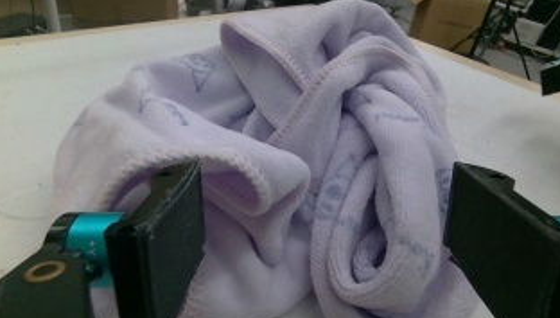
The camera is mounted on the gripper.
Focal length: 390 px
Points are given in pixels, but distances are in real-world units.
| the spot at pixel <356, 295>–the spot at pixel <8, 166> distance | 0.193 metres. |
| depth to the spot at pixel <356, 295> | 0.131 metres. |
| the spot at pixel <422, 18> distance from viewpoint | 2.595 metres. |
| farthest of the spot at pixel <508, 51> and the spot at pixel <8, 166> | The spot at pixel <508, 51>. |
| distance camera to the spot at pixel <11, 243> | 0.168 metres. |
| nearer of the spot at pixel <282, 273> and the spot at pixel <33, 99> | The spot at pixel <282, 273>. |
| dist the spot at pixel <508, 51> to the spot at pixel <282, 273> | 3.259 metres. |
